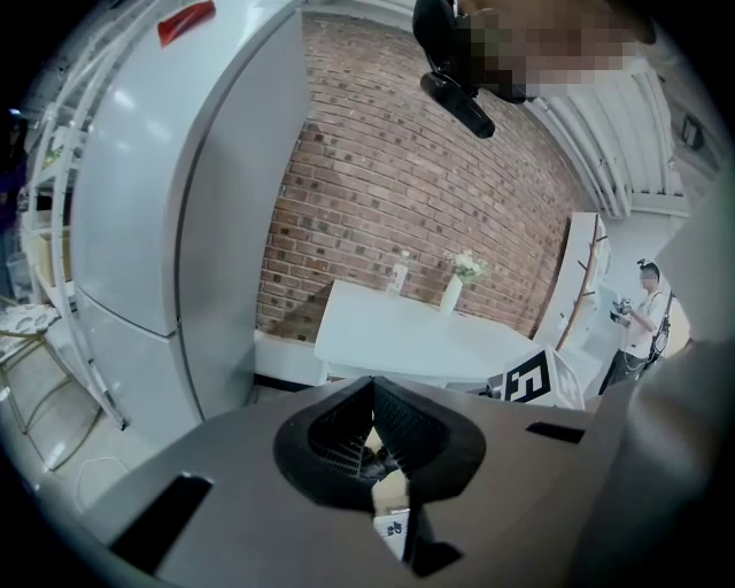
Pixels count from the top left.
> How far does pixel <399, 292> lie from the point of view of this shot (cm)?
about 77.0 centimeters
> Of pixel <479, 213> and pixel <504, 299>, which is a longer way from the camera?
pixel <504, 299>
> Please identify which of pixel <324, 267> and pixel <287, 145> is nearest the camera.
pixel <287, 145>
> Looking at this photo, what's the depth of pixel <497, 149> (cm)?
about 74.3 centimeters
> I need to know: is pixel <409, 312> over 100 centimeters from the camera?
no
